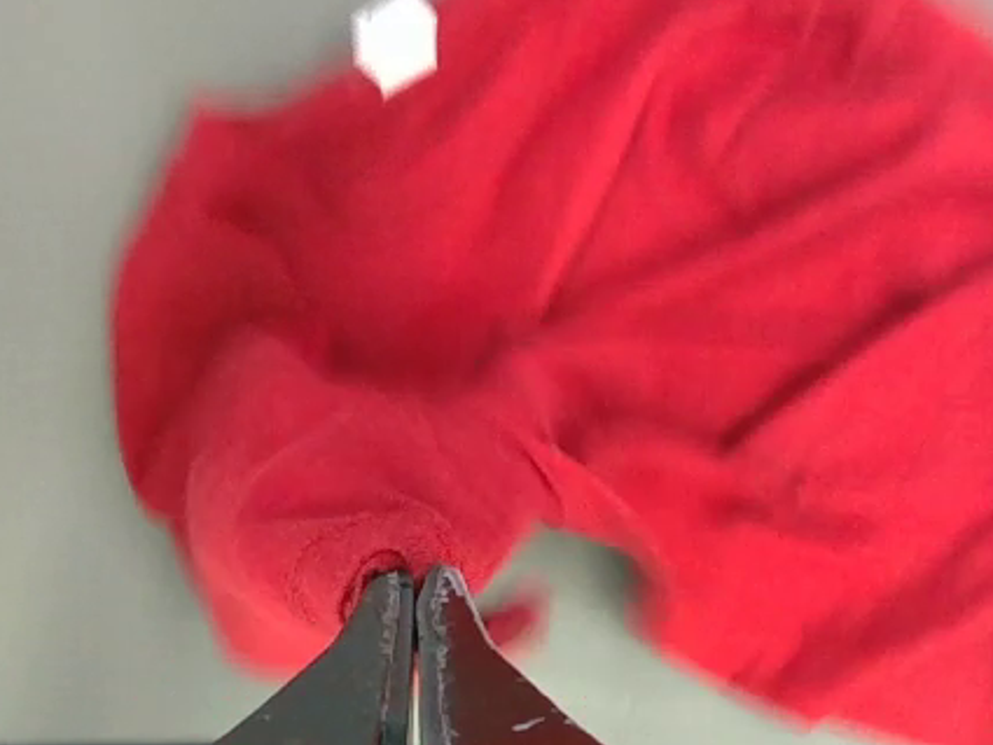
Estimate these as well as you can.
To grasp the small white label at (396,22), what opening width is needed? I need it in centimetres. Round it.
Approximately 4 centimetres
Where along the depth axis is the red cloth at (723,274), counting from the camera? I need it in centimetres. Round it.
Approximately 38 centimetres
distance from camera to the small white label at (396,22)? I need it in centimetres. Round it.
Approximately 37 centimetres
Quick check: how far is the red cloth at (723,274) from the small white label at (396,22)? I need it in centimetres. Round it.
Approximately 17 centimetres
